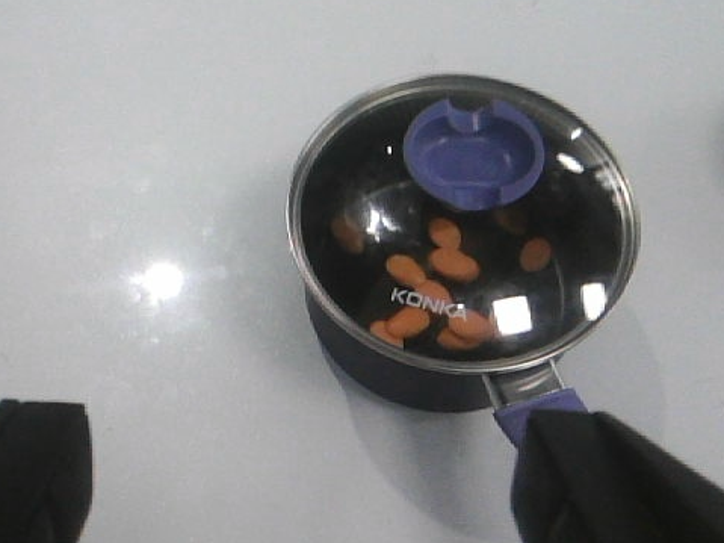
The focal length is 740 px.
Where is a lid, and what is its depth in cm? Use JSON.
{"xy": [454, 269], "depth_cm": 35.3}
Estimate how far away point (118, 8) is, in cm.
57.7
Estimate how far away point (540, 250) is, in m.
0.355
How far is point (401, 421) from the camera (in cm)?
41.8
